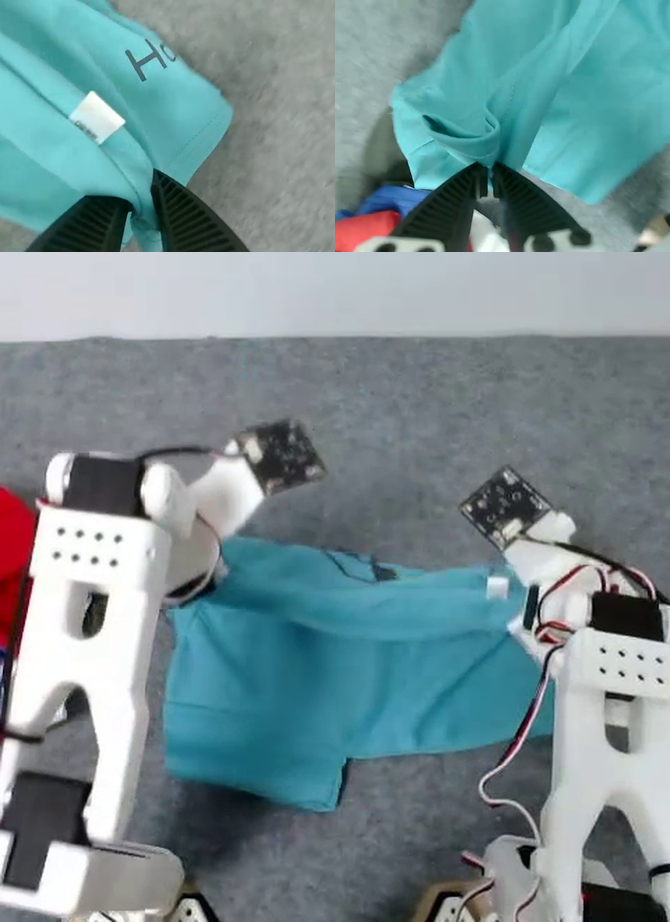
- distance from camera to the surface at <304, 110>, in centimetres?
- 24.3 cm
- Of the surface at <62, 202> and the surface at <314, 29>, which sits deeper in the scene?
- the surface at <314, 29>
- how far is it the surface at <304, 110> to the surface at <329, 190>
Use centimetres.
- 8.4 cm
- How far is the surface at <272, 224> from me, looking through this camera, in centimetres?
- 24.6 cm
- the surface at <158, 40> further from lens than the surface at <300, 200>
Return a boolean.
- false
